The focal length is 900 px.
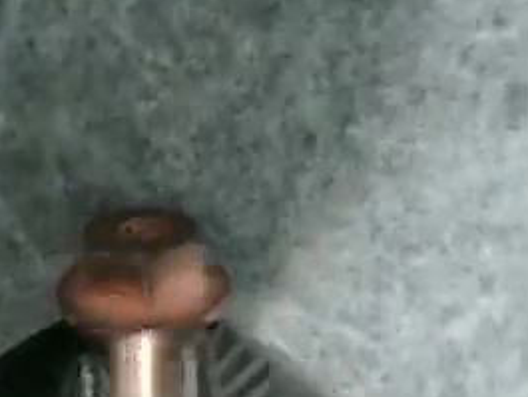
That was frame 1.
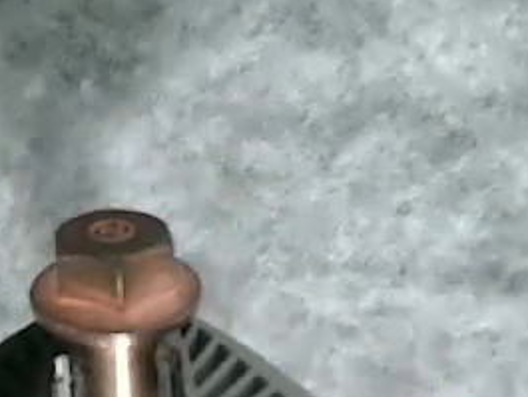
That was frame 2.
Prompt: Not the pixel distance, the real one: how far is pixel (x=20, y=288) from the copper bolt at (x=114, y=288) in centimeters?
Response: The distance is about 4.8 cm.

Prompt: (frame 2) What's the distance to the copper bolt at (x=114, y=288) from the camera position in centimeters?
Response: Around 11.3 cm.

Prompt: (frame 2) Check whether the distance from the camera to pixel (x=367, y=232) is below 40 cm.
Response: Yes

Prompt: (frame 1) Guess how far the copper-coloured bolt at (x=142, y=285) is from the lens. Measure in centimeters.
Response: It's roughly 10.8 cm from the lens.

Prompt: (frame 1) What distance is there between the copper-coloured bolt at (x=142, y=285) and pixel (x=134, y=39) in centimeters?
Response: Roughly 3.0 cm in a straight line.

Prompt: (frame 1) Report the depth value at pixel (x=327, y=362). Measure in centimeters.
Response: Looks like 12.9 cm.

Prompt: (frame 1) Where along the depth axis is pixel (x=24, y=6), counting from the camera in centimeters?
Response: Roughly 9.8 cm from the viewpoint.

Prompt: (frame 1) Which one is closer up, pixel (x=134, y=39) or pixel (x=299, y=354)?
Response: That would be pixel (x=134, y=39).

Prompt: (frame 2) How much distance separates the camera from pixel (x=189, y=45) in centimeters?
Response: Around 14.6 cm.

